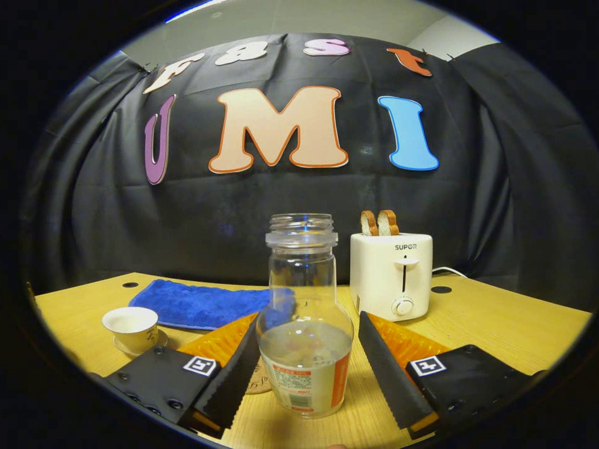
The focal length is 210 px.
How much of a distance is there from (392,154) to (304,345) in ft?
1.853

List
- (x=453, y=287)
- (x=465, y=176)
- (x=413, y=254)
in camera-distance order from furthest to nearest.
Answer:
(x=465, y=176) > (x=453, y=287) > (x=413, y=254)

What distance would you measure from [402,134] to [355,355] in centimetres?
62.9

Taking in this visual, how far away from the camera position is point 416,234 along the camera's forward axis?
300 mm

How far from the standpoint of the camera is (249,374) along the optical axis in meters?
0.085

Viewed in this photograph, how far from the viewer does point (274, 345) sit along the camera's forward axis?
94 millimetres

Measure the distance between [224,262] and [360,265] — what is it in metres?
0.393

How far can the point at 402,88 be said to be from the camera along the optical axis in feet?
1.590

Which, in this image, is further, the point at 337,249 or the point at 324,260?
the point at 337,249

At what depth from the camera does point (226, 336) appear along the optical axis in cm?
10.2

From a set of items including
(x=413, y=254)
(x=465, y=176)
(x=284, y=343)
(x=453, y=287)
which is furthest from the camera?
(x=465, y=176)

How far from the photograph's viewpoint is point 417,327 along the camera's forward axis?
25.9cm

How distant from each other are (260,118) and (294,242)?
545mm

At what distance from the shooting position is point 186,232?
0.540m

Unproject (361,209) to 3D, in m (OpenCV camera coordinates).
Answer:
(0.164, -0.047, 0.508)

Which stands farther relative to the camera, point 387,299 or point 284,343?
point 387,299

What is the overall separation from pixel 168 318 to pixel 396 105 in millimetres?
877

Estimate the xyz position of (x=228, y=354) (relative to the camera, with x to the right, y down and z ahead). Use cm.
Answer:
(-4.1, 7.9, 8.2)

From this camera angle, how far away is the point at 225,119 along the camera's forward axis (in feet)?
1.636

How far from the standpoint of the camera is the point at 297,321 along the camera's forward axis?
0.097m

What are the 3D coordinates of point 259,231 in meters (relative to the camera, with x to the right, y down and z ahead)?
(-0.107, 0.022, 0.529)

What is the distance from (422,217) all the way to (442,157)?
0.240 meters

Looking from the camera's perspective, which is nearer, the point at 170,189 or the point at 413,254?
the point at 413,254
